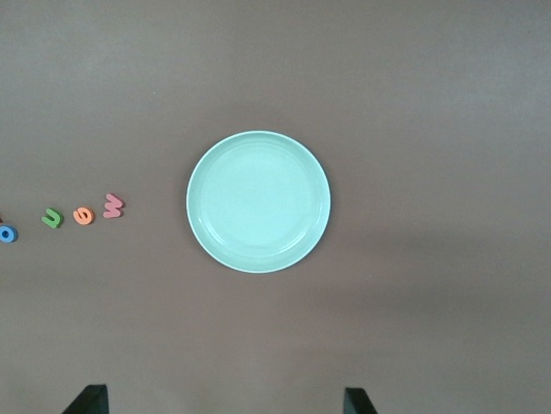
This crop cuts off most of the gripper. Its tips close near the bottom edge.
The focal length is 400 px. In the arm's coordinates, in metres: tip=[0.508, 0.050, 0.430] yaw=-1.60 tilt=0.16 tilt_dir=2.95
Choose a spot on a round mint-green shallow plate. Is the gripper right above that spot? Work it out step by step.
Round mint-green shallow plate: at (259, 189)
Going straight down, the gripper lands at: (253, 210)
Error right in the image ≈ 0.009 m
Error up in the image ≈ 0.030 m
Image right, in the arm's axes = (cos(yaw), sin(yaw)) = (cos(-1.60), sin(-1.60)) = (-0.029, -1.000)
Image up, in the arm's axes = (-sin(yaw), cos(yaw)) = (1.000, -0.029)
Move = error right × image right + error up × image up = 0.009 × (-0.029, -1.000) + 0.030 × (1.000, -0.029) = (0.030, -0.010) m
New position = tip + move = (0.508, 0.050) + (0.030, -0.010) = (0.538, 0.040) m
Distance to move = √(0.030² + (-0.010)²) = 0.032 m
Lined up (within 0.02 m)? 0.032 ≥ 0.02, so no
